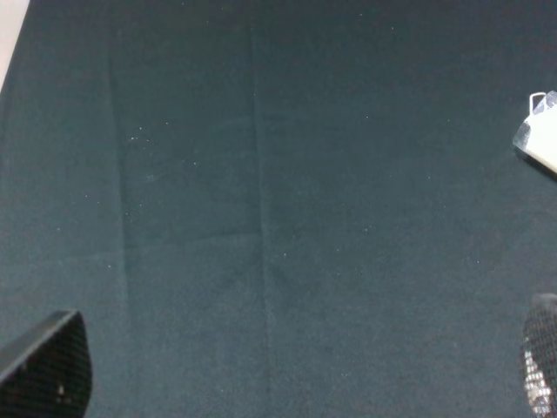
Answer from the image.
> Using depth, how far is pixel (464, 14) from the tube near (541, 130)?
Close to 17.6 cm.
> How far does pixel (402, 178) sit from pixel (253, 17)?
Just about 23.5 cm.
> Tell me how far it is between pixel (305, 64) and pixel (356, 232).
Approximately 18.4 cm.
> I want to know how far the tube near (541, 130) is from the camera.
I'd say 39.8 cm.
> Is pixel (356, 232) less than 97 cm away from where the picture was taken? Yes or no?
Yes
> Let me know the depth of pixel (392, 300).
36.8 cm, roughly.
